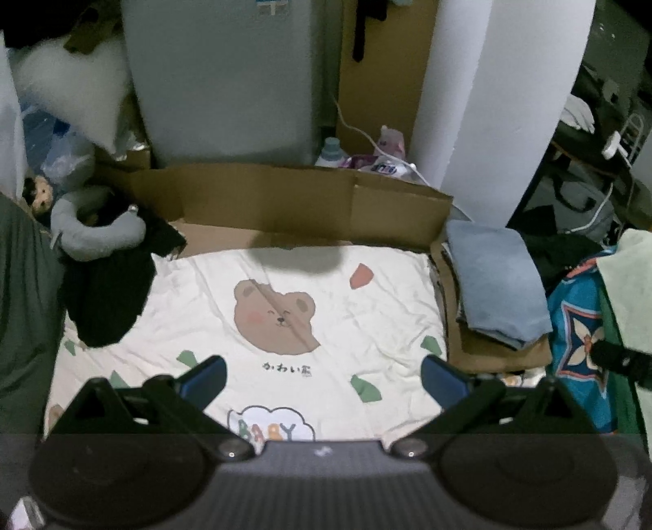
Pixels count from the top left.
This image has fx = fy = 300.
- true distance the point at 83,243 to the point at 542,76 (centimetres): 105.1
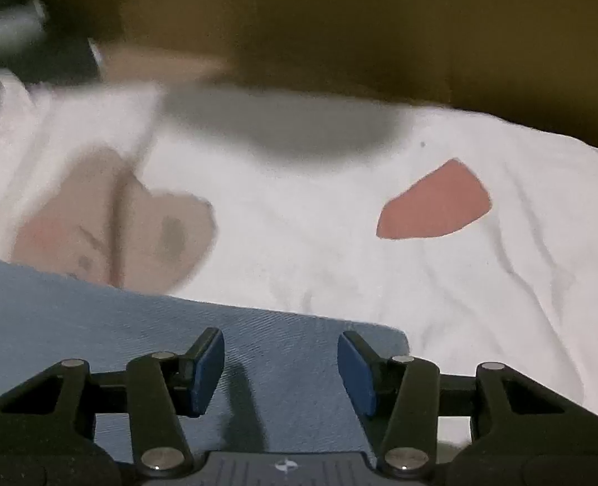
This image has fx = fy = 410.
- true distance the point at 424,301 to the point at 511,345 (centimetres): 4.8
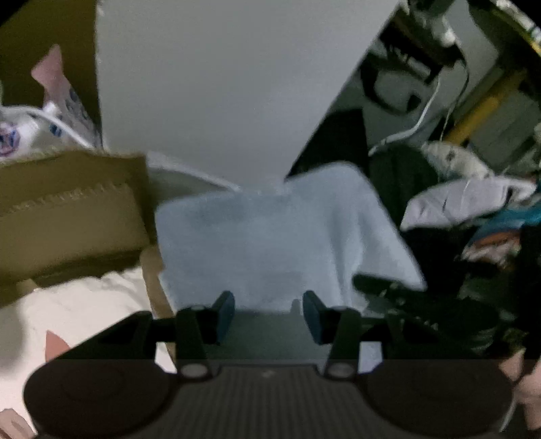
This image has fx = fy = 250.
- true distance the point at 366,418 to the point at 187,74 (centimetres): 20.8
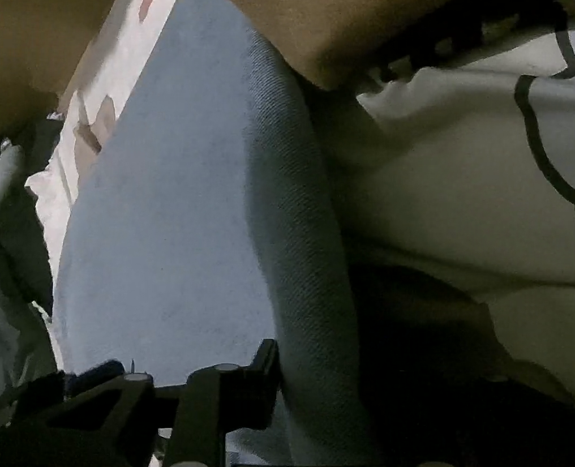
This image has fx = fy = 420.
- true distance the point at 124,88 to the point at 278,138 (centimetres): 31.9
